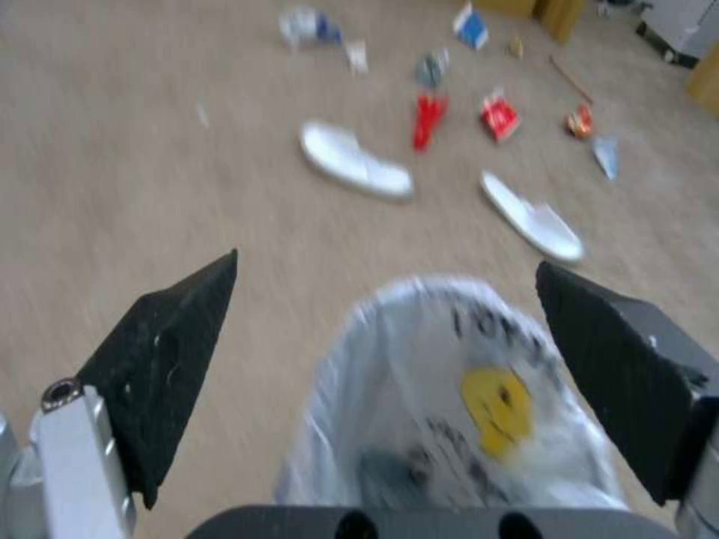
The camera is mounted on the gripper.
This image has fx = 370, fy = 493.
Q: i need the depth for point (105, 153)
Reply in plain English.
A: Point (105, 153) sits about 69.1 centimetres away.
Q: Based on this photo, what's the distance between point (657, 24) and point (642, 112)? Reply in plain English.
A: Just about 85.0 centimetres.
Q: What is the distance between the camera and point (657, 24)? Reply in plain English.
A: Estimated at 198.8 centimetres.
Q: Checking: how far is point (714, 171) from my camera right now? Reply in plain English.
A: Point (714, 171) sits about 138.2 centimetres away.
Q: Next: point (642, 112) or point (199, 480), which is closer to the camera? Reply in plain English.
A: That's point (199, 480).
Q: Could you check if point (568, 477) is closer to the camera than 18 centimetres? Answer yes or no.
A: No
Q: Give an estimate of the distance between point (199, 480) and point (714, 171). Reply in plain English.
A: They're about 188.1 centimetres apart.
